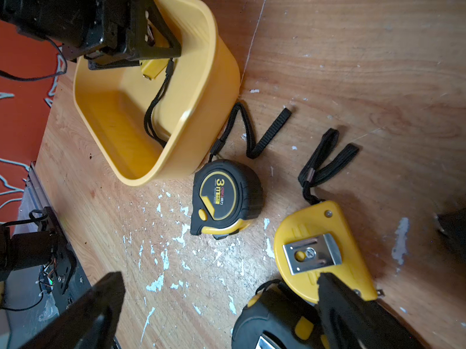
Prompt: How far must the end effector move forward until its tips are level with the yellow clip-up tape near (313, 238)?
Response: 1.5 inches.

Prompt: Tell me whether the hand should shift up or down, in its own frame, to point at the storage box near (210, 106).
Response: Up.

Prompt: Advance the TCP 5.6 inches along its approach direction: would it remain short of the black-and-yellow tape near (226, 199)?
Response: No.

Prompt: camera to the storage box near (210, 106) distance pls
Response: 6.8 inches.

